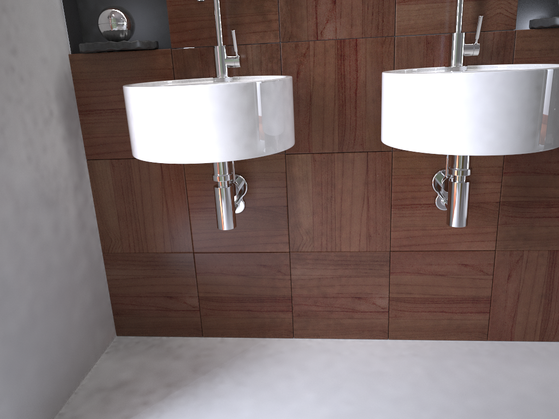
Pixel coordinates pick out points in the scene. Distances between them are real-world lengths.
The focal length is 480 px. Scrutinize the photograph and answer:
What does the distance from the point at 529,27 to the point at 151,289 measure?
1388 millimetres

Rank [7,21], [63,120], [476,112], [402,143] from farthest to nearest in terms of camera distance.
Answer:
[63,120], [7,21], [402,143], [476,112]

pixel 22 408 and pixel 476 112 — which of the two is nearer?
pixel 476 112

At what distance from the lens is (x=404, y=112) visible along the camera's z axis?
42.0 inches

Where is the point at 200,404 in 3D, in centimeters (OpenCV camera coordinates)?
(-22, 55, 135)

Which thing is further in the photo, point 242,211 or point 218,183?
point 242,211

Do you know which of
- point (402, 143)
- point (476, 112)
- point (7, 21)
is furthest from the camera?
point (7, 21)

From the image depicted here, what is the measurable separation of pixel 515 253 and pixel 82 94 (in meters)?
1.40

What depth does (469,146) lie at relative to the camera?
100 centimetres

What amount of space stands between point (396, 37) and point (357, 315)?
33.9 inches

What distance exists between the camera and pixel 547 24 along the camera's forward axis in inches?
48.4

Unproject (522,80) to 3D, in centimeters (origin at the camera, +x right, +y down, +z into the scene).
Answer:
(47, -25, 95)

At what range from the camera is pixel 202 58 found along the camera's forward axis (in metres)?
1.39

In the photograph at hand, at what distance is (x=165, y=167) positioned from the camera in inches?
59.2

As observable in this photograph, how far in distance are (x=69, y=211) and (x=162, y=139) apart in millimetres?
532

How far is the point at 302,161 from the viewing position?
1456 millimetres

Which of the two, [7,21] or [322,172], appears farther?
[322,172]

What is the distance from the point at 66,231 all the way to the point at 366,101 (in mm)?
942

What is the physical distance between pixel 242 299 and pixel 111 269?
0.46 m

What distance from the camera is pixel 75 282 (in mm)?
1446

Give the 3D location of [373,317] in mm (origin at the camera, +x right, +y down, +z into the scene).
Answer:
(309, 356, 1590)

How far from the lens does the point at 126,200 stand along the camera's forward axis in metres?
1.55

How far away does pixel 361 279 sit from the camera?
1554 mm
